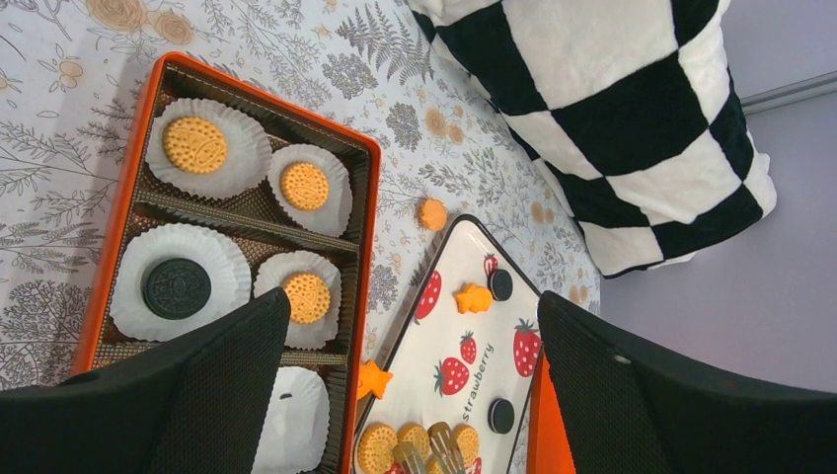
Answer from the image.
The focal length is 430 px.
If this photo were rotated 360 degrees, which side would the golden round cookie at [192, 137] be on, right or left?
left
If the photo were rotated a quarter turn counterclockwise, would the tray at [260, 236] end up nearer the bottom or top?
bottom
